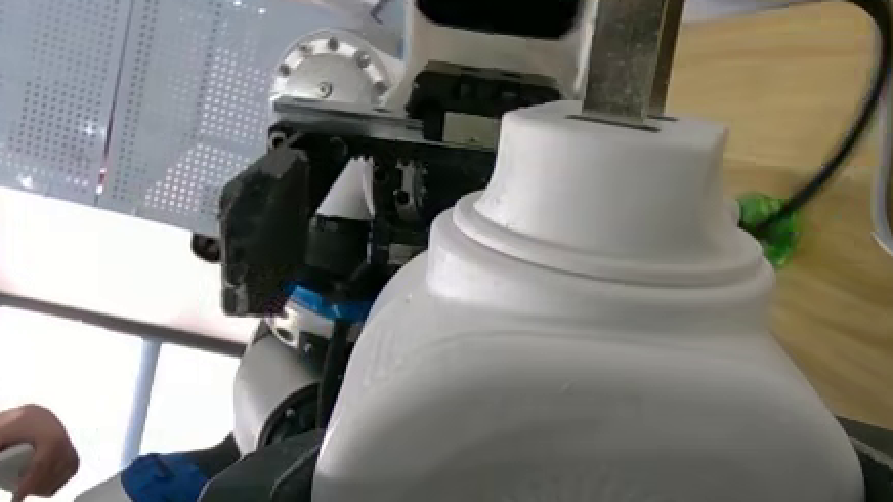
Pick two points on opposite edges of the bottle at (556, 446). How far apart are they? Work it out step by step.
Real span ~ 5.2 cm
Edges: (337, 413), (862, 492)
Span in the image = sqrt((862 - 337)**2 + (492 - 413)**2) = 531 px
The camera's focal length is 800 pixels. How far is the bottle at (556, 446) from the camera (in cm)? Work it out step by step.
Depth = focal length * real span / span in the image = 800 * 5.2 / 531 = 7.8 cm
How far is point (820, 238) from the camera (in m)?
0.434
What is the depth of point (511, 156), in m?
0.080
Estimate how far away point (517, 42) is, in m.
0.197
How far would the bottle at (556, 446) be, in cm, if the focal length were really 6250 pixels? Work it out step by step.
Depth = focal length * real span / span in the image = 6250 * 5.2 / 531 = 61.2 cm
